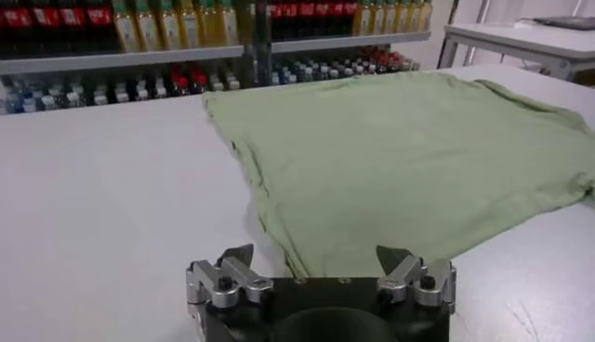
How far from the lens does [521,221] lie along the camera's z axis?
1.036ft

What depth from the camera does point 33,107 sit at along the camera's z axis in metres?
1.036

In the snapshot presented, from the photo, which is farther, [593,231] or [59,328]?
[593,231]

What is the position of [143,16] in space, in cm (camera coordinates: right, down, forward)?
(-53.1, -55.1, 104.9)

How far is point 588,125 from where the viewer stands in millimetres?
524

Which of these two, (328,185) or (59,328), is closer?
(59,328)

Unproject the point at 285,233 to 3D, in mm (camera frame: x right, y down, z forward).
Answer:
(-11, 54, 290)

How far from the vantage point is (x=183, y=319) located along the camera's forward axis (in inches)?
8.65

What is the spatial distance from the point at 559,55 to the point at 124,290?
1.419 meters

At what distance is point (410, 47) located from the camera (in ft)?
7.033

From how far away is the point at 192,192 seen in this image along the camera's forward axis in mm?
337

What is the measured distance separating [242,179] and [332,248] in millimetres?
141

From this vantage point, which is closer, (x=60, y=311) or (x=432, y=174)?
(x=60, y=311)

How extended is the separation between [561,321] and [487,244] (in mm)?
76

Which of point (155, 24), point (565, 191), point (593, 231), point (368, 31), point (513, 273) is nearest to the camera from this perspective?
point (513, 273)

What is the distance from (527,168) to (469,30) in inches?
47.08

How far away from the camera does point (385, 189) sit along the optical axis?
35.0cm

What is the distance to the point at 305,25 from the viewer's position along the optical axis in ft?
4.289

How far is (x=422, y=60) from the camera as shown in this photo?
2.248 metres

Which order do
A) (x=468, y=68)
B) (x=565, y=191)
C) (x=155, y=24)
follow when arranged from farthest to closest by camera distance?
1. (x=155, y=24)
2. (x=468, y=68)
3. (x=565, y=191)

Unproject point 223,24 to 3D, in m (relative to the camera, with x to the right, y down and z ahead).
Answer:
(-0.283, -0.580, 1.170)

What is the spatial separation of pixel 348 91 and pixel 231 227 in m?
0.412

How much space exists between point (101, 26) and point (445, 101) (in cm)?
109.9
